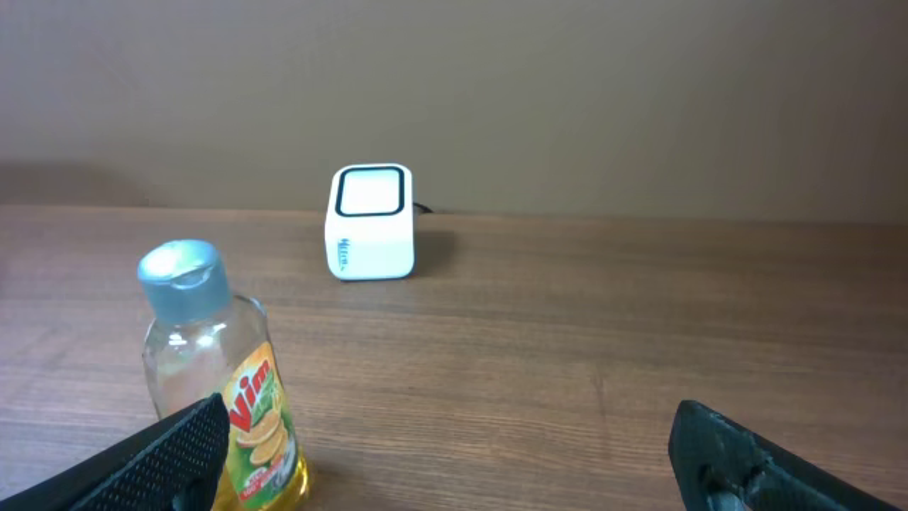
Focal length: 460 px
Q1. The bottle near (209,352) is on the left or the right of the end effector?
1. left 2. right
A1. 1

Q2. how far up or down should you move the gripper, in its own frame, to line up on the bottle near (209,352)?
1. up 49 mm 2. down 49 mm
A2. 2

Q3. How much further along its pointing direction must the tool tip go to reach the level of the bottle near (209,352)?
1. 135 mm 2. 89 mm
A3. 2

